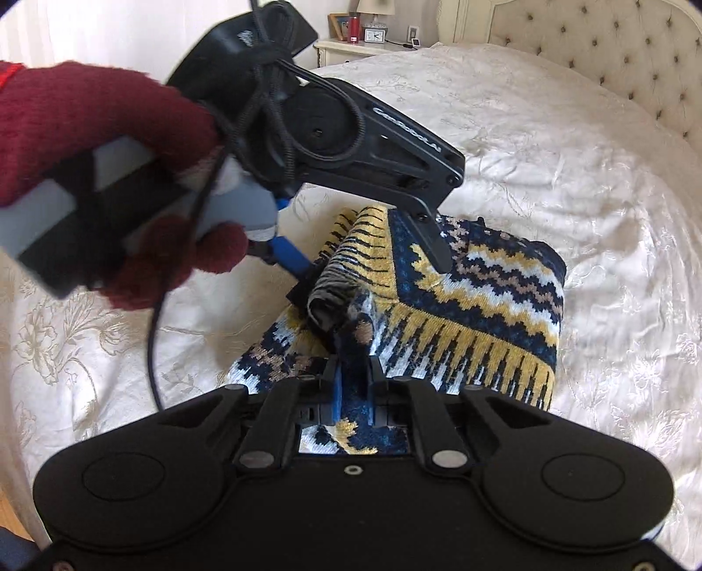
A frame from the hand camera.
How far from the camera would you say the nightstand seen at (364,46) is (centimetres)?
Maybe 125.5 centimetres.

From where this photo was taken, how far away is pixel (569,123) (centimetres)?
Roughly 66.3 centimetres.

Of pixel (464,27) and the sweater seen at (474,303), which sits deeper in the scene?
Pixel (464,27) lies farther out.

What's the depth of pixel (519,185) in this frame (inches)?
16.4 inches from the camera.

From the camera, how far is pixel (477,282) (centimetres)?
About 24.7 centimetres from the camera.

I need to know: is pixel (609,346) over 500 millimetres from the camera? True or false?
False

